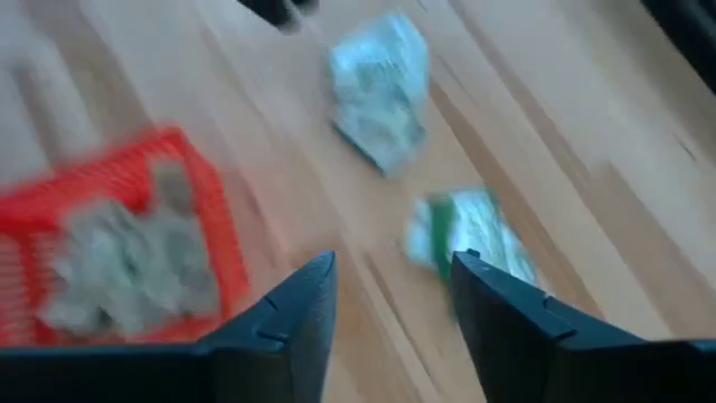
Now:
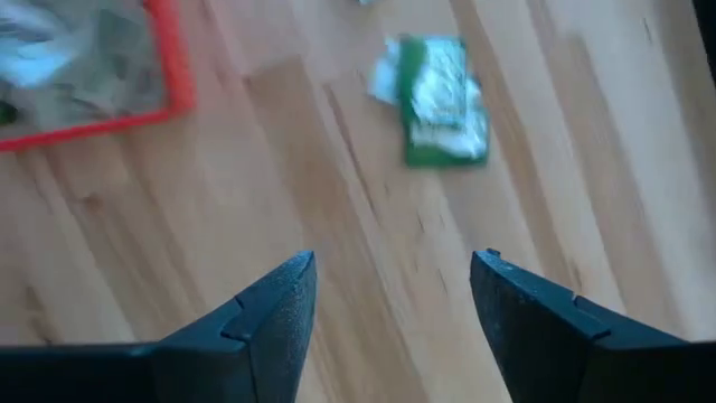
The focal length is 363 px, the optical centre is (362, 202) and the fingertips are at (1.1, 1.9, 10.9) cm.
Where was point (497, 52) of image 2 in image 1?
[529, 200]
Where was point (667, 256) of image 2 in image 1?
out of view
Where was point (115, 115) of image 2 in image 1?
[180, 315]
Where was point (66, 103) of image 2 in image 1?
[144, 313]
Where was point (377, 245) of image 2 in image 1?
out of view
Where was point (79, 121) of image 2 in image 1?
[153, 324]
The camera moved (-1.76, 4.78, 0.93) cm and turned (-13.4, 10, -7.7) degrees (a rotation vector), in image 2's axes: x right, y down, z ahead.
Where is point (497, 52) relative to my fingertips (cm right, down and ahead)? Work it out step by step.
Match in image 1: (529, 200)
Lens distortion: small
Corrected for the turn = (529, 200) rotated by (13.4, -10, 7.7) degrees = (464, 134)
Parallax in y = 134 − 52 = 82 px
Pixels from centre = 134 − 202 = -68 px
Depth = (focal length × move down − pixels from centre × move ahead) / parallax = (363 × 4.78 − (-68) × 0.93) / 82 = (1735.14 − (-63.24)) / 82 = 1798.38 / 82 = 21.9 cm
Right of the camera = (x − centre x) × depth / focal length = (497 − 362) × 21.9 / 363 = 8.1 cm
Down from the camera = (y − centre y) × depth / focal length = (52 − 202) × 21.9 / 363 = -9.0 cm
From the fingertips = (right, down, depth) − fingertips = (8.1, -9.0, 21.9) − (1.1, 1.9, 10.9) = (7.0, -10.9, 11.0) cm
Between the fingers? no
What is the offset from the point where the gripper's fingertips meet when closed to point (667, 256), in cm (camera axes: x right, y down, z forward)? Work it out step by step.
Match in image 1: out of view, so can't triangulate
Depth by eye ≈ 24.1 cm
Right of the camera ≈ 20.5 cm
Down from the camera ≈ 3.7 cm
From the fingertips = (right, down, depth) − fingertips = (20.5, 3.7, 24.1) − (1.1, 1.9, 10.9) = (19.4, 1.8, 13.2) cm
Between the fingers? no
